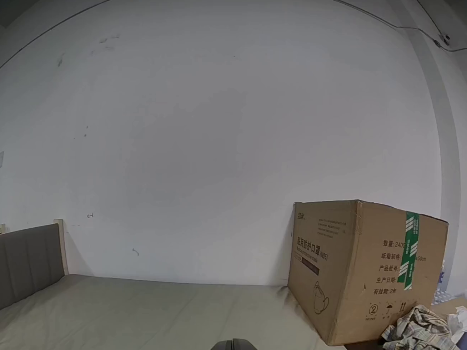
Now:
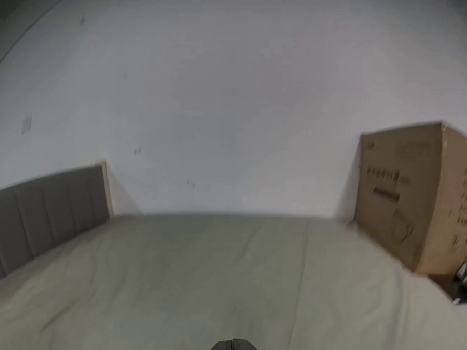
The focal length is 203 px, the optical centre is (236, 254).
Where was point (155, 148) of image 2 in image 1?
[106, 215]
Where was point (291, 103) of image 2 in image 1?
[228, 177]
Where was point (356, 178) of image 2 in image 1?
[289, 246]
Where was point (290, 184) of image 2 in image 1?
[225, 255]
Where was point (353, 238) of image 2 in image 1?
[277, 309]
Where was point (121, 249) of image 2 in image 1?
[70, 316]
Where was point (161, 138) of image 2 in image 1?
[112, 206]
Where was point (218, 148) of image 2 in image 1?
[160, 220]
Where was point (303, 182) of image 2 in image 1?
[237, 253]
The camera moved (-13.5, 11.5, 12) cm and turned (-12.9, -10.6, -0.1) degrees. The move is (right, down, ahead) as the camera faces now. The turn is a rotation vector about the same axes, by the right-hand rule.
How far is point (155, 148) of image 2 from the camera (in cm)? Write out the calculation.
Same point in image 1: (106, 215)
Lens distortion: too large to triangulate
Depth by eye ≈ 101.1 cm
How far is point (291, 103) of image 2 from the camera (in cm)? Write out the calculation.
Same point in image 1: (228, 177)
Lens distortion: too large to triangulate
Depth by eye ≈ 82.6 cm
